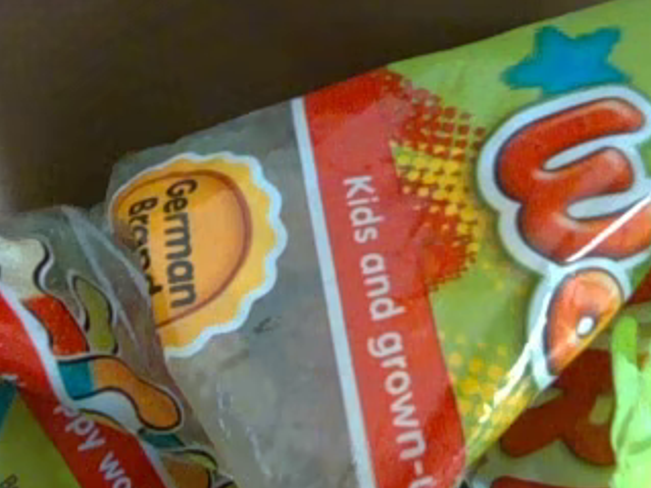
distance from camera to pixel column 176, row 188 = 79 mm
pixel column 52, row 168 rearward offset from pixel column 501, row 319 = 26 mm
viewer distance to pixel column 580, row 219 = 73 mm
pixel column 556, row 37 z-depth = 79 mm
